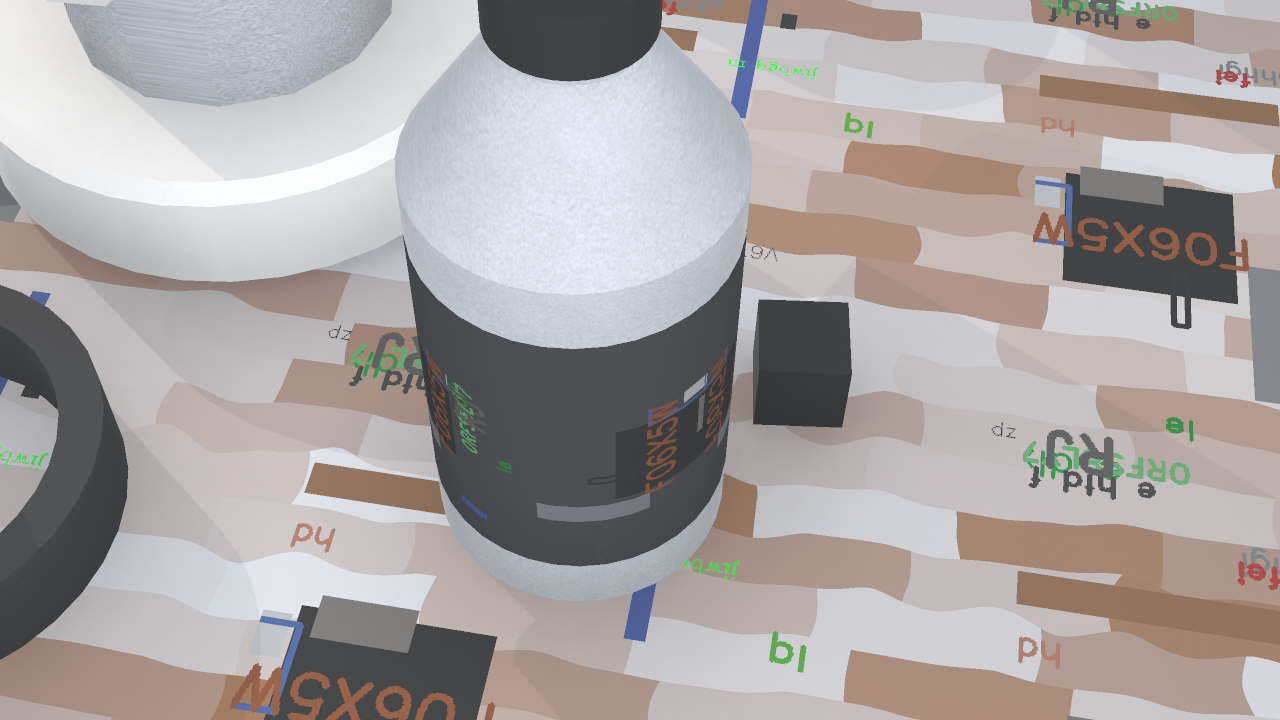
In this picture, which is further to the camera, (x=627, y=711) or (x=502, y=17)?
(x=627, y=711)

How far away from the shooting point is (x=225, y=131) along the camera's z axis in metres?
0.406

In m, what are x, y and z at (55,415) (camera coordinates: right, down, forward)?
(-0.136, 0.013, 0.398)

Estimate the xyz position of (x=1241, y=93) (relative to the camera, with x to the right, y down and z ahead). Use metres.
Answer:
(0.164, -0.073, 0.469)

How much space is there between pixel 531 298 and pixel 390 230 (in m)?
0.143

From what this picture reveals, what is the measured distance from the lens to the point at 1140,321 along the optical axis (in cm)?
42.0

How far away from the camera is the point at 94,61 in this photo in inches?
16.42

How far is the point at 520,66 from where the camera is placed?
0.894ft

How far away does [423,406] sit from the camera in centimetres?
40.1

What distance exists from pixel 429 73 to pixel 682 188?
0.149 metres

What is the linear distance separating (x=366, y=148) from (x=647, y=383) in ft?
0.410

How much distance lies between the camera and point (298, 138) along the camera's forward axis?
405 mm

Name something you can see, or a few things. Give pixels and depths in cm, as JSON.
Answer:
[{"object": "cube", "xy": [801, 363], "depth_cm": 38.4}]

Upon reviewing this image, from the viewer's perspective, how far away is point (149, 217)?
0.401m

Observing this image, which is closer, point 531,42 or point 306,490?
point 531,42

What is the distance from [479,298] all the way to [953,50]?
0.750 feet

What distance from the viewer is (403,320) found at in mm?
417

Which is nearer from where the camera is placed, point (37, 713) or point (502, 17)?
point (502, 17)
